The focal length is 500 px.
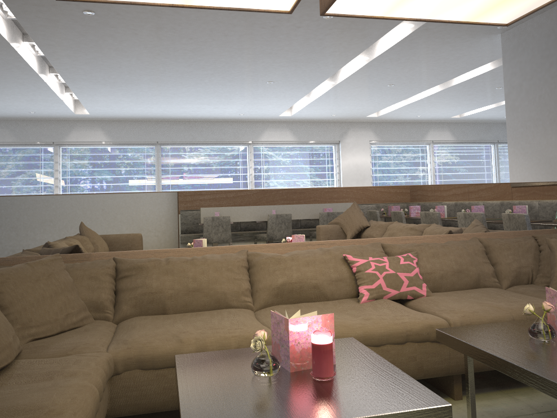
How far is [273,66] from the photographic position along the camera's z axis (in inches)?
223

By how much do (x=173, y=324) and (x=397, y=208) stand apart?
1.59 meters

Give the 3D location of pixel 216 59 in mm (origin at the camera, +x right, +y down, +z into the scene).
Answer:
(-672, -1624, 5319)

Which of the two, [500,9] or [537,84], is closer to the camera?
[500,9]

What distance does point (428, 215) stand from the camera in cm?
319

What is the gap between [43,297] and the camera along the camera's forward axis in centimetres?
215

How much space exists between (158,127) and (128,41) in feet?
14.8

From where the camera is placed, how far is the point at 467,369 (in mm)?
1926

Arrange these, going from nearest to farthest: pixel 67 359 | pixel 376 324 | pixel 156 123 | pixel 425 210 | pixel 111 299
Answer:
pixel 67 359 < pixel 376 324 < pixel 111 299 < pixel 425 210 < pixel 156 123

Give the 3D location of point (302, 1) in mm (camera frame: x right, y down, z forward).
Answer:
(189, -1632, 3813)

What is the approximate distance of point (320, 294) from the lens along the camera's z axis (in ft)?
8.62

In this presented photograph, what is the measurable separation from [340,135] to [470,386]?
27.1 feet

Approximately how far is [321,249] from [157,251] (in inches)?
36.0

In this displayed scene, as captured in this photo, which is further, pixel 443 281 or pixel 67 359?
pixel 443 281

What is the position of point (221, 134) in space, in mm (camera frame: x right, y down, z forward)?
(-1072, -1408, 9350)

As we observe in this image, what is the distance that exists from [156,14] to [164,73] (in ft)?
6.11

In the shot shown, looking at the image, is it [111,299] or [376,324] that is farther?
[111,299]

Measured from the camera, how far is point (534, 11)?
102 inches

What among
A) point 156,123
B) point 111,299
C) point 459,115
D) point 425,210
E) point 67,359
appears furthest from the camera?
point 459,115

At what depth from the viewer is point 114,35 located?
447 centimetres

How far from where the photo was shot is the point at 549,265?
9.45 ft

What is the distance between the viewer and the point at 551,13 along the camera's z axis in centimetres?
413

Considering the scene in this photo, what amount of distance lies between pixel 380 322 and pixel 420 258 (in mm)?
736
